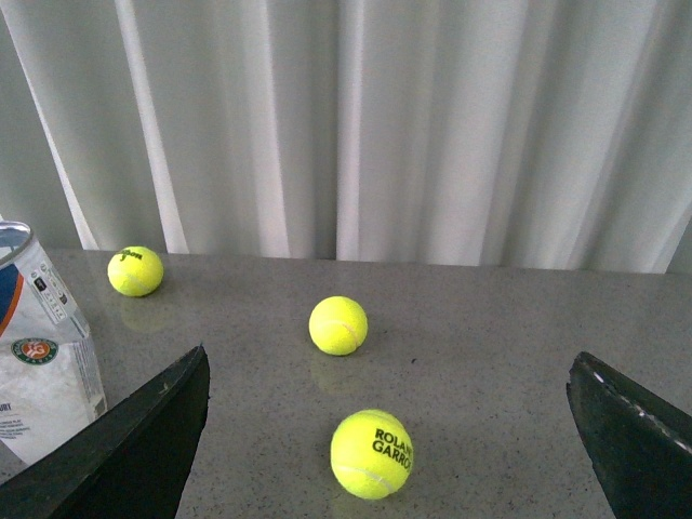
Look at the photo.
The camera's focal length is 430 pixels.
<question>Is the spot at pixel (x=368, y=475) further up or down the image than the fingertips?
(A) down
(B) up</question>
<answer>(A) down</answer>
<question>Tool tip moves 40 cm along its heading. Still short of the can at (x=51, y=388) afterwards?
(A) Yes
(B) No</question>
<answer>(B) No</answer>
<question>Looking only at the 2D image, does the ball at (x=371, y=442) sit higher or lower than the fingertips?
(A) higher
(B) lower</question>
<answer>(B) lower</answer>
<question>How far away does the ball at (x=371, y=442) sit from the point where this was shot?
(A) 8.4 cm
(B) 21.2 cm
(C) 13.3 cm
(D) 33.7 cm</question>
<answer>(D) 33.7 cm</answer>
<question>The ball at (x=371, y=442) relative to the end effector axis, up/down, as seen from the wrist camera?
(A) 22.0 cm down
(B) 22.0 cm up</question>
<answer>(A) 22.0 cm down</answer>
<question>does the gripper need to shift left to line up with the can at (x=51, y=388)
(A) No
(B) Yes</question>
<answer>(B) Yes</answer>
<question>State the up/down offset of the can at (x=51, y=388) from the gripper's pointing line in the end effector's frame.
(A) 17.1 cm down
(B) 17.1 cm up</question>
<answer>(A) 17.1 cm down</answer>
